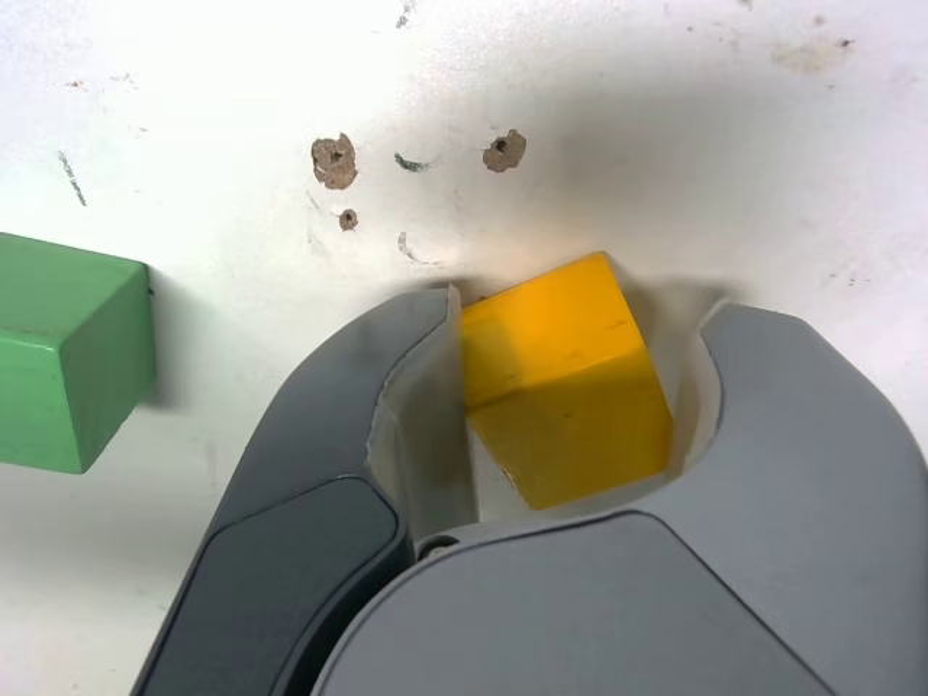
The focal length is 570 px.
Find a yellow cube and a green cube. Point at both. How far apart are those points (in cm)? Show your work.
Yellow cube: at (570, 379), depth ≈ 11.9 cm
Green cube: at (64, 354), depth ≈ 12.1 cm
Offset across the image ≈ 10.9 cm
Depth offset = 12.1 − 11.9 = 0.2 cm
Distance = √(offset across the image² + depth offset²) = √(10.9² + 0.2²) = 10.9 cm
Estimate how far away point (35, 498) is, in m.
0.20
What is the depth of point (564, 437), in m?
0.13
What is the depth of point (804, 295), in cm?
15.0
